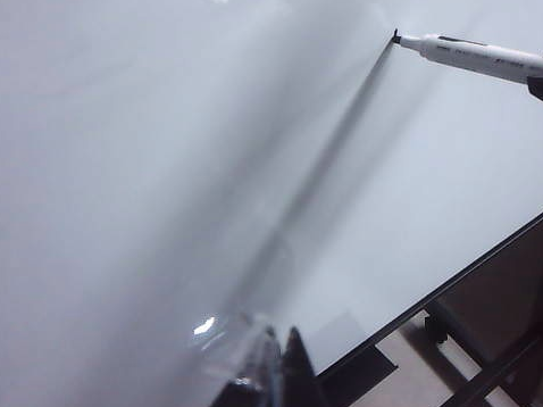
Lateral offset, tool tip to the whiteboard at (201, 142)? (Unit: centimeters) 5.7 centimetres to the left.
